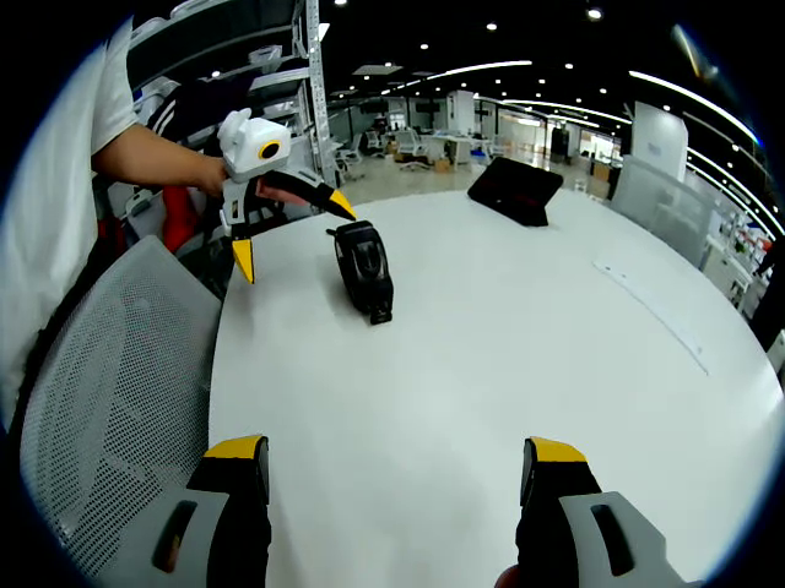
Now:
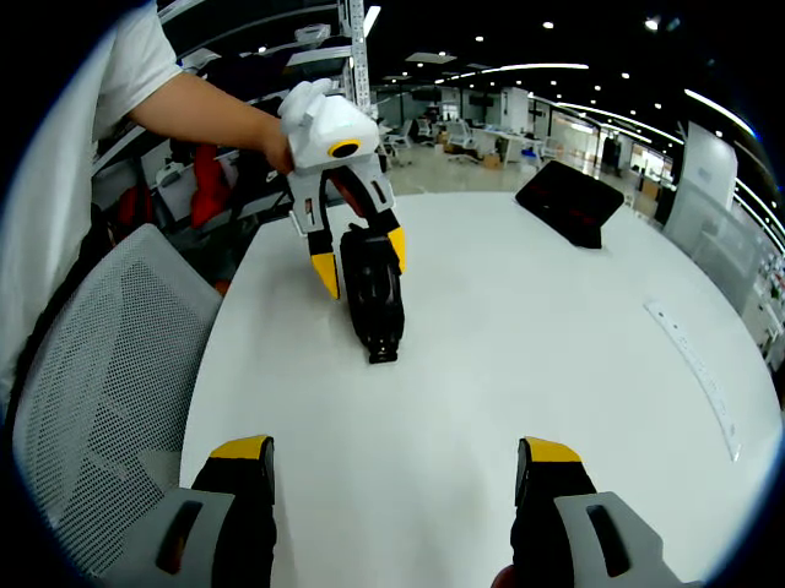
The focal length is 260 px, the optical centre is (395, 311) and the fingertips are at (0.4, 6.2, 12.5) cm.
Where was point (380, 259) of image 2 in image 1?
[371, 240]
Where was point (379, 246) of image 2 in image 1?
[370, 234]
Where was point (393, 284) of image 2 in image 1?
[383, 262]
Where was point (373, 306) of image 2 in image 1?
[367, 281]
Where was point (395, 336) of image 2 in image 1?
[388, 303]
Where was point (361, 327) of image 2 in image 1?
[359, 300]
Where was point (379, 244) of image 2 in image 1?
[368, 231]
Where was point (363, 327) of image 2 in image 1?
[361, 300]
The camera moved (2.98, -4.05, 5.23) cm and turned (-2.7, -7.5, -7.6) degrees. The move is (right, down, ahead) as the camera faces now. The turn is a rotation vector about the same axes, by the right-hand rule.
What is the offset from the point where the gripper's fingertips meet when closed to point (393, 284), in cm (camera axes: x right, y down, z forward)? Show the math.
Same point in image 1: (383, 262)
Lens distortion: small
Without the rotation = (383, 262) rotated by (2.7, 7.5, 7.6) degrees = (425, 250)
Shift in y = 250 - 284 = -34 px
Pixels from centre = 250 - 311 = -61 px
Depth = (focal length * move down - pixels from centre * move ahead) / shift = (260 * (-4.05) - (-61) * 5.23) / (-34) = (-1053 - (-319.03)) / (-34) = -733.97 / (-34) = 21.6 cm
Right of the camera = (x - centre x) * depth / focal length = (393 - 395) * 21.6 / 260 = -0.2 cm
Down from the camera = (y - centre y) * depth / focal length = (284 - 311) * 21.6 / 260 = -2.2 cm
From the fingertips = (right, down, depth) - fingertips = (-0.2, -2.2, 21.6) - (0.4, 6.2, 12.5) = (-0.6, -8.4, 9.1) cm
Between the fingers? no
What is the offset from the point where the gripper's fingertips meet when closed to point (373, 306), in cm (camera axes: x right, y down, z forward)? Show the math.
Same point in image 1: (367, 281)
Lens distortion: small
Without the rotation = (367, 281) rotated by (2.7, 7.5, 7.6) degrees = (406, 267)
Shift in y = 267 - 306 = -39 px
Pixels from centre = 267 - 311 = -44 px
Depth = (focal length * move down - pixels from centre * move ahead) / shift = (260 * (-4.05) - (-44) * 5.23) / (-39) = (-1053 - (-230.12)) / (-39) = -822.88 / (-39) = 21.1 cm
Right of the camera = (x - centre x) * depth / focal length = (373 - 395) * 21.1 / 260 = -1.8 cm
Down from the camera = (y - centre y) * depth / focal length = (306 - 311) * 21.1 / 260 = -0.4 cm
From the fingertips = (right, down, depth) - fingertips = (-1.8, -0.4, 21.1) - (0.4, 6.2, 12.5) = (-2.2, -6.6, 8.6) cm
Between the fingers? no
